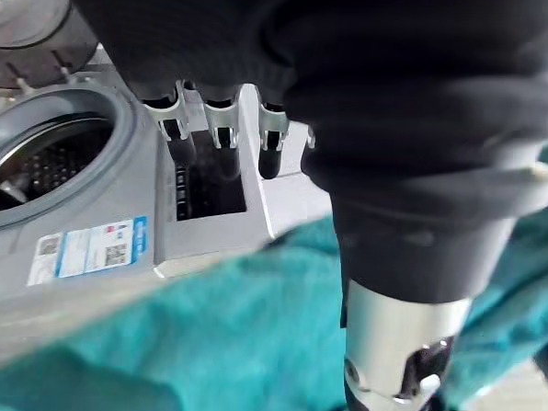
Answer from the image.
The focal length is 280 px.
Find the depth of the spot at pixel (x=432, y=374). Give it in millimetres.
~77 mm

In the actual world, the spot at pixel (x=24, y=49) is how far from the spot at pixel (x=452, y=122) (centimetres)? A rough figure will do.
~78 cm

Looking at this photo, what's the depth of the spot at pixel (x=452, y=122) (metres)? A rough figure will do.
~0.05 m

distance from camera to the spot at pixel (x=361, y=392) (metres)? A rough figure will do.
~0.09 m

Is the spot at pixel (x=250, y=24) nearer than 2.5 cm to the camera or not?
nope

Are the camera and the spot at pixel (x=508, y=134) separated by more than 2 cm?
yep

